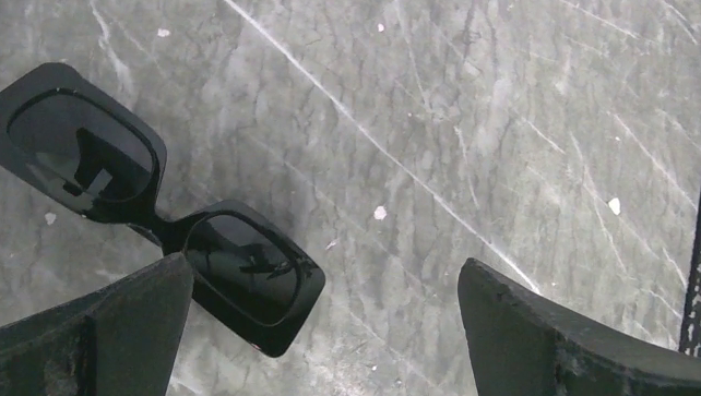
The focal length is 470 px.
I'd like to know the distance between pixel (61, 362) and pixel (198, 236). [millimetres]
105mm

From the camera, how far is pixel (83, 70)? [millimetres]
198mm

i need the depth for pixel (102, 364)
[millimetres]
92mm

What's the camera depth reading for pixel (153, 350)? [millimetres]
118mm

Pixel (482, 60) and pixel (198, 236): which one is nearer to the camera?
pixel (198, 236)

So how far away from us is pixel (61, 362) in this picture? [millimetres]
79mm

